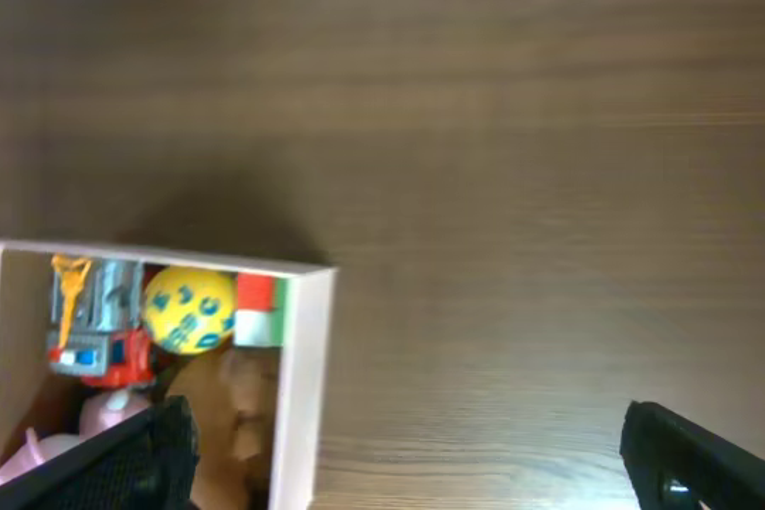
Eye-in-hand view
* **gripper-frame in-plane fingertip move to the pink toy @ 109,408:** Left by 21.4 centimetres and down by 15.9 centimetres.
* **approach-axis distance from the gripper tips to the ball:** 18.4 centimetres.
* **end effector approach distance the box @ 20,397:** 15.6 centimetres.
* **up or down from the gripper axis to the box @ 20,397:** Down.
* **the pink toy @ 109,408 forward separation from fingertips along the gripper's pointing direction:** 17.0 centimetres.
